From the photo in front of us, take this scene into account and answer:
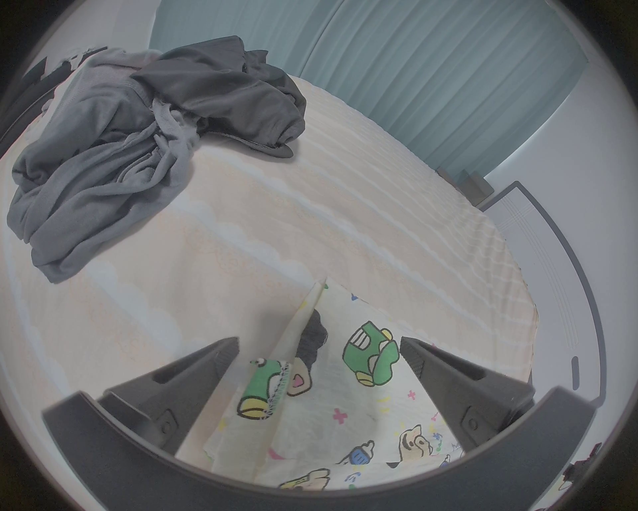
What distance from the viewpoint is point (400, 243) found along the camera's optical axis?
0.728 ft

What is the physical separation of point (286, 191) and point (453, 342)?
0.280 meters

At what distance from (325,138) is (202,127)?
0.775ft

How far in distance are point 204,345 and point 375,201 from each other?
0.264 meters

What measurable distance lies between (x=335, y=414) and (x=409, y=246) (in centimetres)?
22.2

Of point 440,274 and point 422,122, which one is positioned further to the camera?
point 422,122

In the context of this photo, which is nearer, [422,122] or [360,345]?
[360,345]

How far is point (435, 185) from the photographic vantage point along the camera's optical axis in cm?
62.6

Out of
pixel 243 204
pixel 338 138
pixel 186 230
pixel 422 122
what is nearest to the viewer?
pixel 186 230

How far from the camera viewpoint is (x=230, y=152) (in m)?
0.164

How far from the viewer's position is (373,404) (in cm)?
9.1

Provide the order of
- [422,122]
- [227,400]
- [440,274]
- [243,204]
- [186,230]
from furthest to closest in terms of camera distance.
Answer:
[422,122] > [440,274] > [243,204] > [186,230] > [227,400]

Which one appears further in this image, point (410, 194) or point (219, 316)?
point (410, 194)

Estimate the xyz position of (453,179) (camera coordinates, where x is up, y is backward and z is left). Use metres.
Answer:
(0.677, -1.222, -1.206)

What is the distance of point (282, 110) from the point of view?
146mm

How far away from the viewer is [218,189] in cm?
13.4

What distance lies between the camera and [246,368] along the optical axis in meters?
0.083

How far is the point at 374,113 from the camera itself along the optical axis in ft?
3.333

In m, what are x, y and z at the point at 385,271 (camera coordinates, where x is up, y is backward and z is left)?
(-0.017, -0.178, -0.072)

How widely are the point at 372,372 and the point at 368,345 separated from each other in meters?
0.020

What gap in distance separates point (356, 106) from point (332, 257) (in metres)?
1.411

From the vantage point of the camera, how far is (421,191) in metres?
0.433

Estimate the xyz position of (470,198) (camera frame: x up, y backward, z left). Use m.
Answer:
(0.468, -1.082, -1.238)
